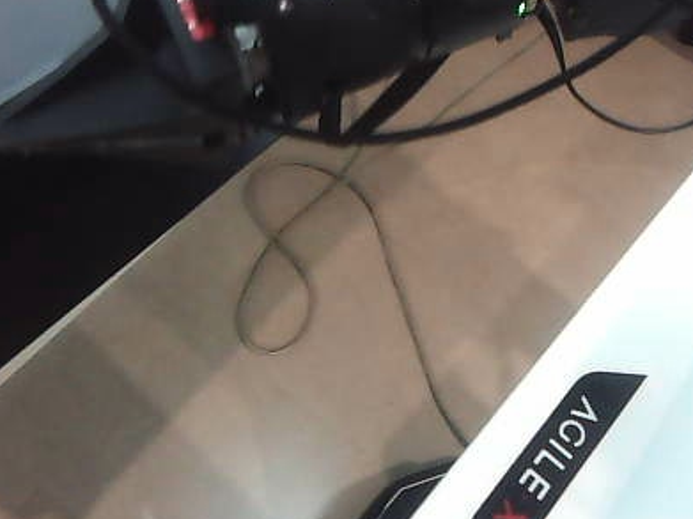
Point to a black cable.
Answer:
(289, 264)

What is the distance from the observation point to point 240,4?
0.840ft

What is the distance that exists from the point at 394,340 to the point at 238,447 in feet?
0.930

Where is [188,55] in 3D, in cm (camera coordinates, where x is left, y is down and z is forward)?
(5.1, -6.6, 26.0)

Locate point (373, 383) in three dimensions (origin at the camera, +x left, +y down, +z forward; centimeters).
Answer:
(-3.9, 18.4, 119.1)

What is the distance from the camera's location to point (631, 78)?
5.053ft

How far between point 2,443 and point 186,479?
9.73 inches

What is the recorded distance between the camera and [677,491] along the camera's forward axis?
407 millimetres

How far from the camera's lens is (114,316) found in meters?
1.169

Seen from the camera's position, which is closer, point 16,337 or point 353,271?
point 16,337

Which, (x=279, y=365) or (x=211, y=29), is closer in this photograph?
(x=211, y=29)

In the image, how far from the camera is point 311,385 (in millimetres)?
1173

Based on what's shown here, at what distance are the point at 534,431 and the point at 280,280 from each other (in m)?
0.852

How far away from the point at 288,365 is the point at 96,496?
0.312m

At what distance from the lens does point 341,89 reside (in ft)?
0.962

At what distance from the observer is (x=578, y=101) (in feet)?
4.901

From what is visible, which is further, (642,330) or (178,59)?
(642,330)

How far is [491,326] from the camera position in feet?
4.155
